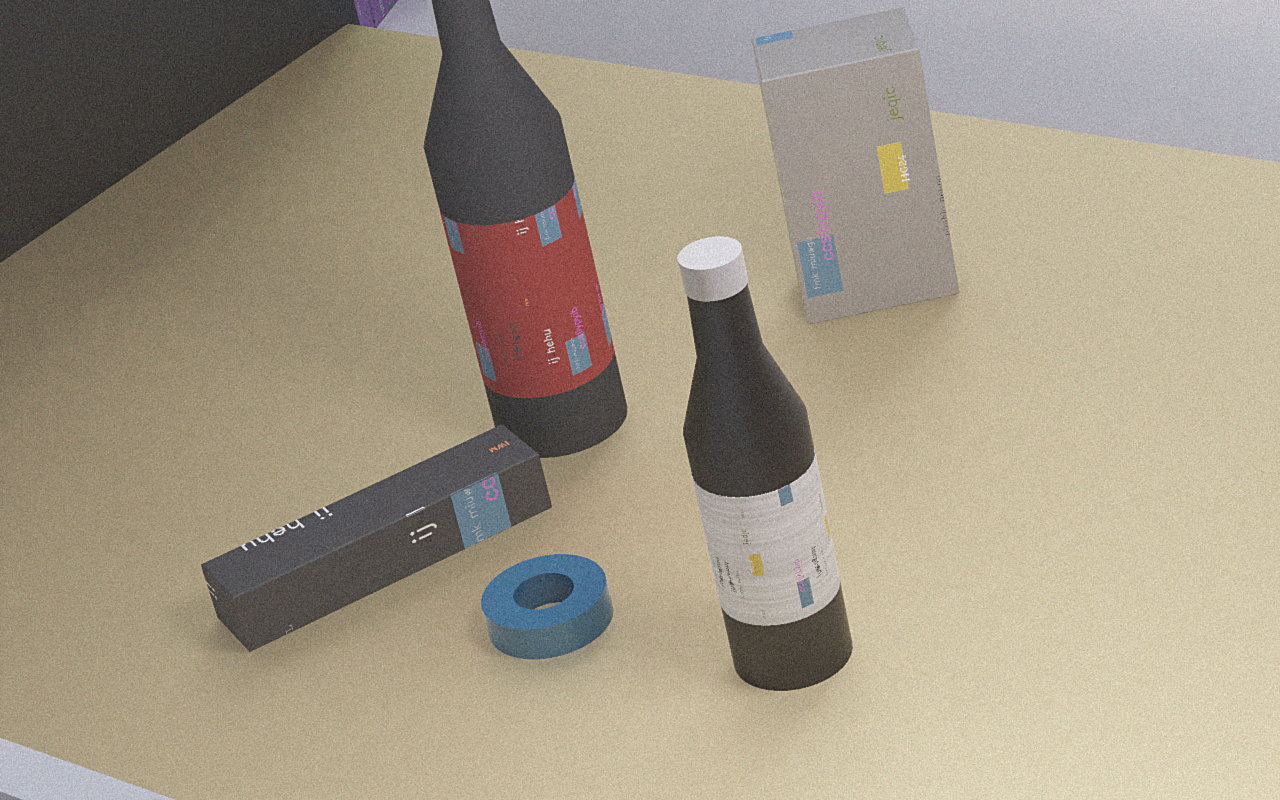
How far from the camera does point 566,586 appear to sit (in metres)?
1.69

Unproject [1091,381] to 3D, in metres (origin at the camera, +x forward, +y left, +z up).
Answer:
(1.785, -0.247, 0.010)

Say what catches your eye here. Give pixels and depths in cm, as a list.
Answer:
- bottle (758,487): 153.8 cm

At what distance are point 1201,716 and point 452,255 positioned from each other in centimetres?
50.4

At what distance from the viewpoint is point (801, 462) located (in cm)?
154.4

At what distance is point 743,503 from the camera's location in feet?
5.06

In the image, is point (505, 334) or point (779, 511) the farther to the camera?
point (505, 334)

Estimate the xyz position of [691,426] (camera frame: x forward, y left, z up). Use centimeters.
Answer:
(154.2, -2.4, -1.3)

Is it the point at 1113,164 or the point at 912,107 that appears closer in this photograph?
the point at 912,107

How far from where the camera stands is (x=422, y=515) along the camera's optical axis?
1740 millimetres

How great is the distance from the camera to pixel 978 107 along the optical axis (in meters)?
2.21

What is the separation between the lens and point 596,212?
206.7 cm

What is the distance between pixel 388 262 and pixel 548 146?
0.34 meters

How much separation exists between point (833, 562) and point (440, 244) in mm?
562

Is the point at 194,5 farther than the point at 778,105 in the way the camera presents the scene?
Yes

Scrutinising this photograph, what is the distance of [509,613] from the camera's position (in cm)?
166.9

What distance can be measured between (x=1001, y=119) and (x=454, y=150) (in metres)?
0.59

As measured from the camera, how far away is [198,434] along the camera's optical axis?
6.316 ft
